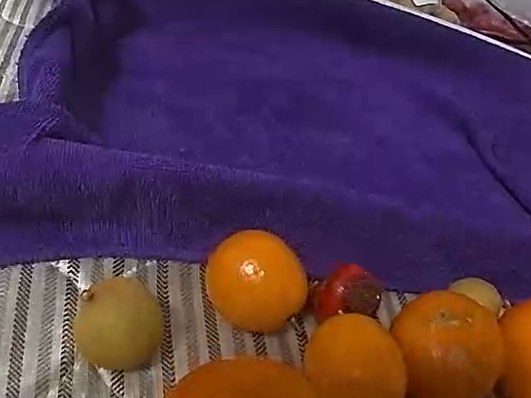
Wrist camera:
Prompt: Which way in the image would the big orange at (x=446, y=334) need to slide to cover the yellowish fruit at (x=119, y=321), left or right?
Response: left

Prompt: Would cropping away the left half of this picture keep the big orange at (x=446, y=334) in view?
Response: yes

